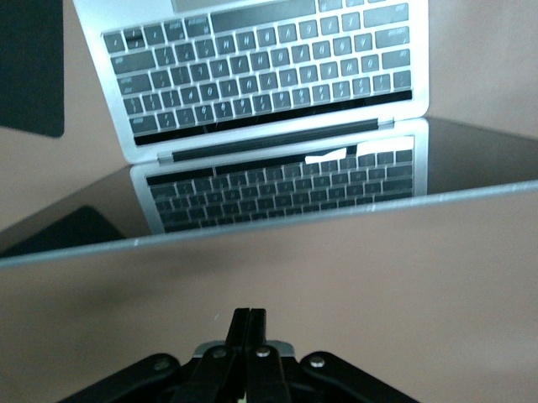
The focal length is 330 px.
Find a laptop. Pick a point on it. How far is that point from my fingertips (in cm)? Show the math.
Where the fingertips would meet: at (251, 328), depth ~ 16.4 cm
Laptop: at (256, 111), depth ~ 31.1 cm
Ahead = object depth - fingertip depth = 31.1 - 16.4 = 14.7 cm
Right of the fingertips ~ -0.4 cm
Down from the fingertips ~ -15.2 cm
Straight-line distance = sqrt(ahead**2 + right**2 + down**2) = sqrt(14.7**2 + (-0.4)**2 + (-15.2)**2) = 21.1 cm
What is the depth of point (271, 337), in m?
0.408
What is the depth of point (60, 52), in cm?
30.2
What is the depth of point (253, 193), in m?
0.259
